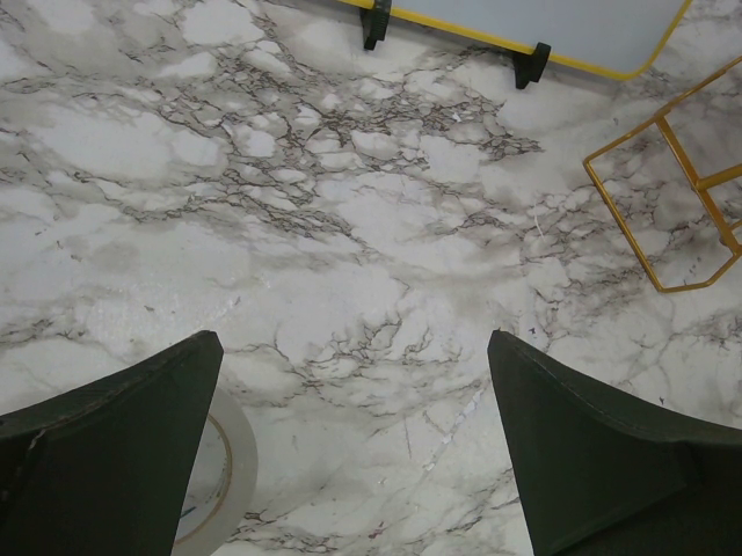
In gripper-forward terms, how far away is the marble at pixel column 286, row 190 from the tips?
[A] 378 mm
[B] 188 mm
[B] 188 mm
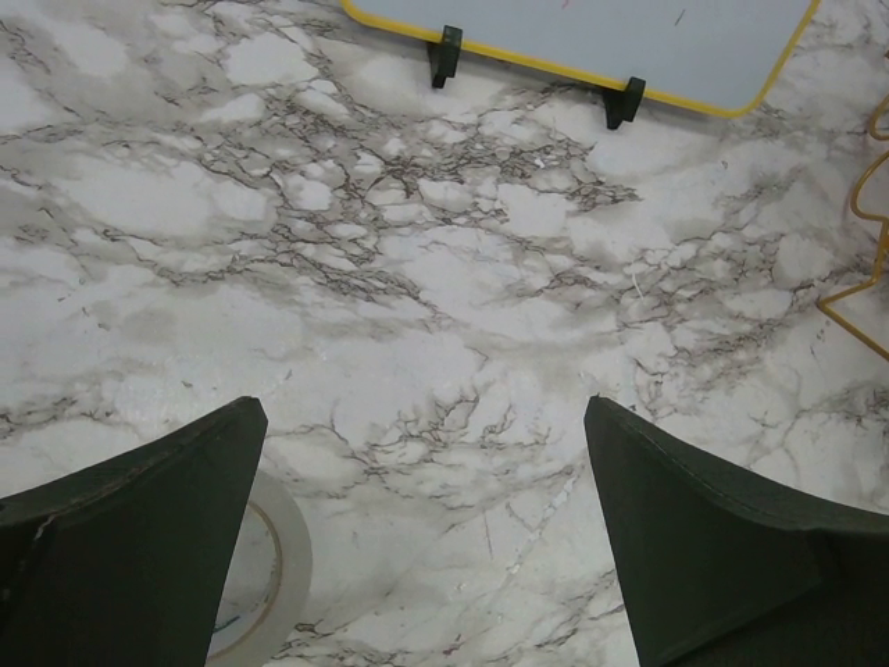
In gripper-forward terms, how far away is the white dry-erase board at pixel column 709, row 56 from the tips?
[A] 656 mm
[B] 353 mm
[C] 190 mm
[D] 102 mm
[B] 353 mm
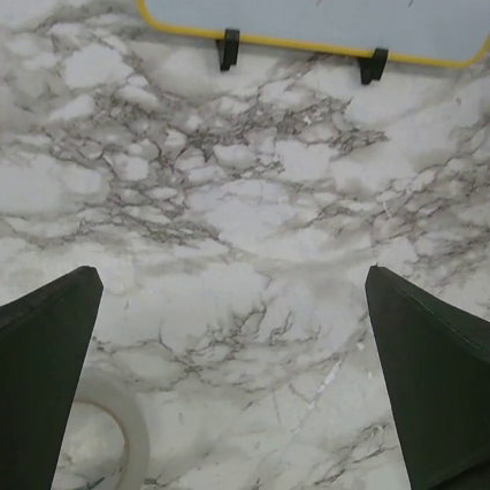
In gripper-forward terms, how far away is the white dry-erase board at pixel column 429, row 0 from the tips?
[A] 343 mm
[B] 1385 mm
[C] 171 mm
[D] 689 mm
[A] 343 mm
